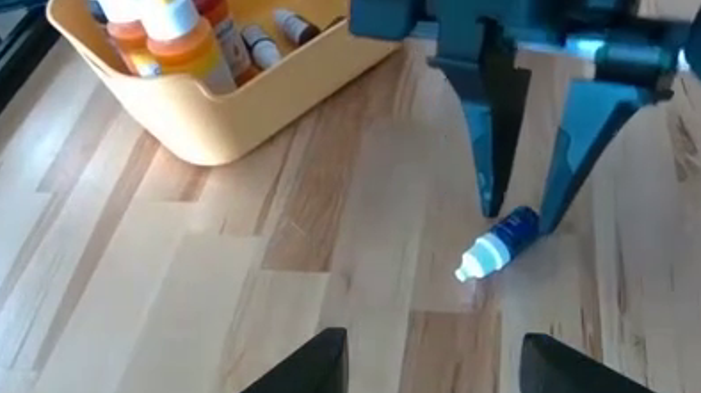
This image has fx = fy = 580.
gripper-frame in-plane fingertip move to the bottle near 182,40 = 12 centimeters left, 6 centimeters up.
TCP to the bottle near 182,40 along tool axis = 22 centimeters.
